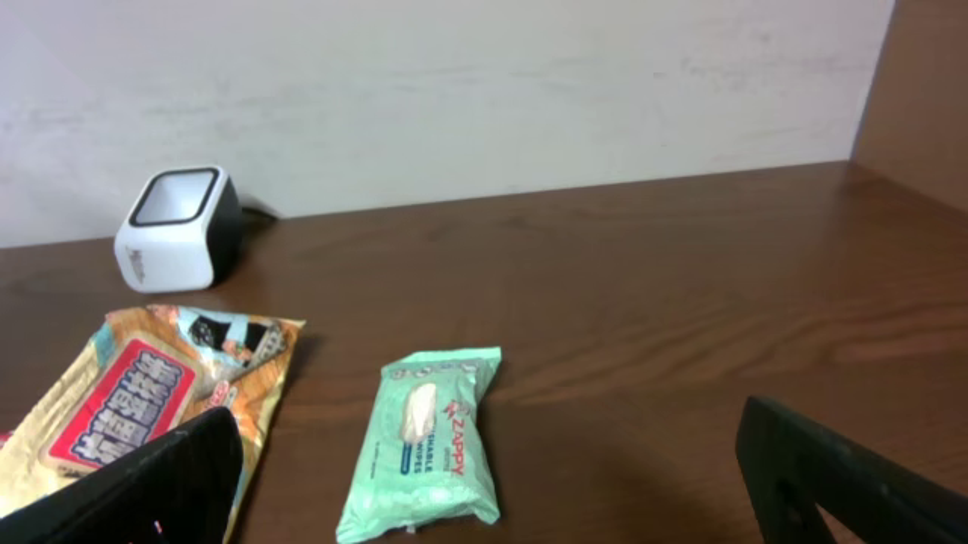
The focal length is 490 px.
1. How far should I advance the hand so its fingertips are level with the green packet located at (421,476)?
Estimated 4.2 in.
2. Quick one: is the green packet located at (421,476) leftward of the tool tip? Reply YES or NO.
YES
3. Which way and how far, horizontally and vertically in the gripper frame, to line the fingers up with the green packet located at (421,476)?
Move the gripper 1.2 in left and 4.8 in down.
